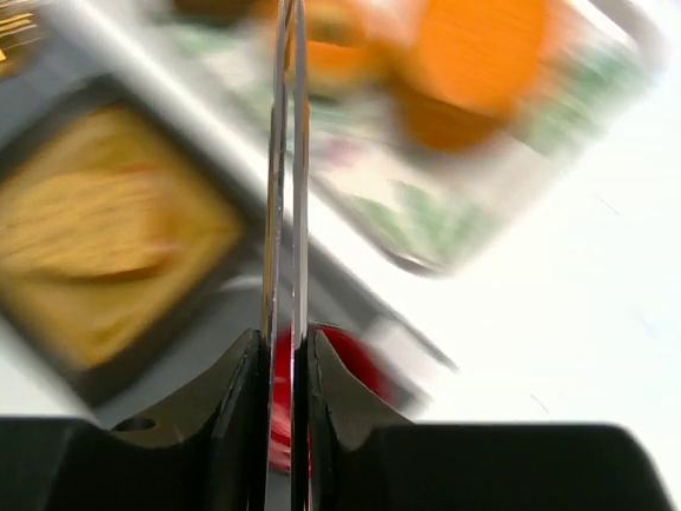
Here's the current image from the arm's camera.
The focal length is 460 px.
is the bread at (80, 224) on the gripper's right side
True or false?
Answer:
False.
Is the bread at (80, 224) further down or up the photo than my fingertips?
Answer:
Up.
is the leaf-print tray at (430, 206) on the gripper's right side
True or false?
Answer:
True.
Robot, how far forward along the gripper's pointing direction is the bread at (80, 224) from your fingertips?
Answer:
Approx. 18.2 cm.
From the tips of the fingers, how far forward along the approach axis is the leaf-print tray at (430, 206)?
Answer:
Approx. 20.4 cm.
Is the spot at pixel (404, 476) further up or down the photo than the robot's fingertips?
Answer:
Down.
